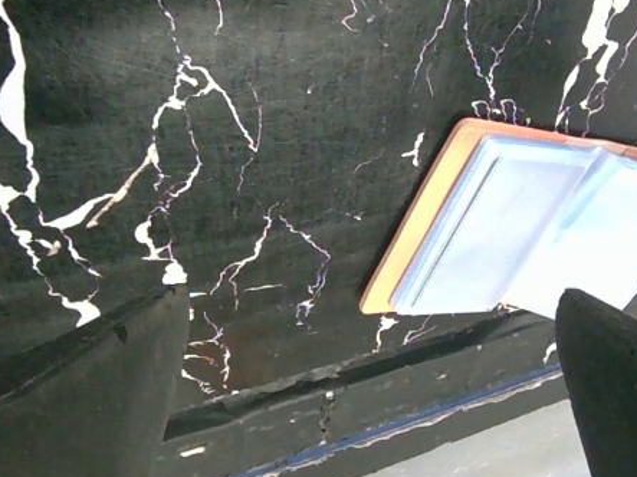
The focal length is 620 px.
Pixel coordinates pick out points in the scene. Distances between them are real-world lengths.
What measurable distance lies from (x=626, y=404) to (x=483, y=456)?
435mm

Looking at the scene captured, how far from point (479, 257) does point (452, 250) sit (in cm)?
1.9

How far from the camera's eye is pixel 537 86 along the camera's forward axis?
0.231 m

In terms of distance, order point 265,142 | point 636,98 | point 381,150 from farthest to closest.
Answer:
point 636,98, point 381,150, point 265,142

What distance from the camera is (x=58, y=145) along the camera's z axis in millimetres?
183

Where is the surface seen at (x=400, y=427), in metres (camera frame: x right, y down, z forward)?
(0.054, 0.123, 0.402)

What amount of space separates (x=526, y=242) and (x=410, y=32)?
0.423 feet

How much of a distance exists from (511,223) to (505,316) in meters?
0.110

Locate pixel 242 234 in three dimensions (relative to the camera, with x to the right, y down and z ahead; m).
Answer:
(-0.027, -0.001, 0.232)

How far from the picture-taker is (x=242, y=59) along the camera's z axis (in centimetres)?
18.3

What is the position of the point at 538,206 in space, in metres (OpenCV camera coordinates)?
(0.098, -0.014, 0.267)

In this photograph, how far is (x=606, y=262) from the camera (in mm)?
299

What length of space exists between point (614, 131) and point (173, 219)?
7.63 inches

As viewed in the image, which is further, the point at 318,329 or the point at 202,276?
the point at 318,329

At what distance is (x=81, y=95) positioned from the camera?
174mm

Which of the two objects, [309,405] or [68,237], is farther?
[309,405]

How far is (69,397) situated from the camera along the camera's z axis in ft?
0.323

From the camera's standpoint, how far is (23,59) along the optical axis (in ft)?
0.534

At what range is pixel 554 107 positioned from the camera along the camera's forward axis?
0.242 m

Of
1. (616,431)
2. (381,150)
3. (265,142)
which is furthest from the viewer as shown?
(381,150)

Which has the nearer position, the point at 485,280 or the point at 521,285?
the point at 485,280

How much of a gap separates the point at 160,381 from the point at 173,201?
3.43 inches

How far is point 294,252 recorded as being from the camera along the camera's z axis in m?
0.249
